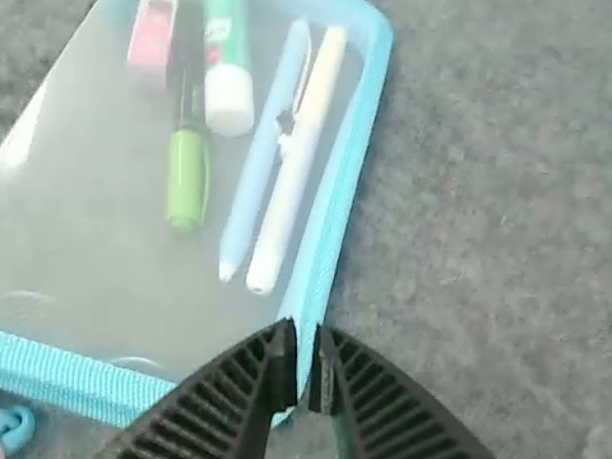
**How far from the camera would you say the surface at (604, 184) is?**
About 28.2 cm

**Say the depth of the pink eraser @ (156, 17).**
About 27.8 cm

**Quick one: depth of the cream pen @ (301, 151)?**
About 25.6 cm

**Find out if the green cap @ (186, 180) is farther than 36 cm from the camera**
No

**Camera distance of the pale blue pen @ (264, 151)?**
About 25.3 cm

